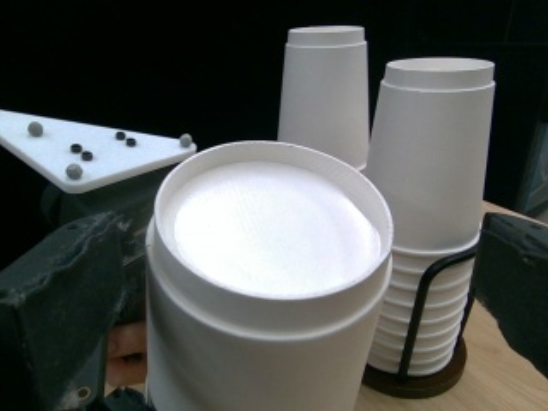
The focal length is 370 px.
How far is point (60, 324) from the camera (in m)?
0.067
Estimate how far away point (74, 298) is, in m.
0.071
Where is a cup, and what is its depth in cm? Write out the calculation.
Position in the image: (324, 98)
Edge pixels: (281, 97), (367, 97)
Size in the image = 367 - 281 = 86 px
Physical size ≈ 6.9 cm
Distance from the camera = focal length * physical size / size in the image = 370 * 6.9 / 86 = 29.7 cm
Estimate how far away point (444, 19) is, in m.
1.289
